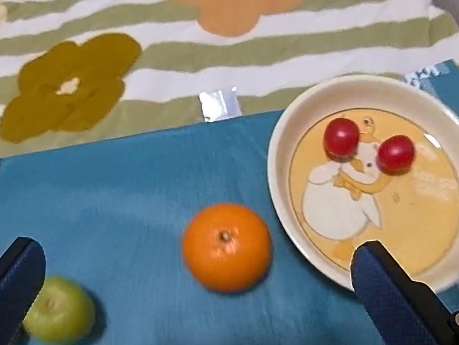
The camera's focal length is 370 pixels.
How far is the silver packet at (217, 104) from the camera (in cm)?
59.4
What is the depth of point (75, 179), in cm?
31.1
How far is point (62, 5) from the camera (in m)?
0.790
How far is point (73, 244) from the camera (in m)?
0.274
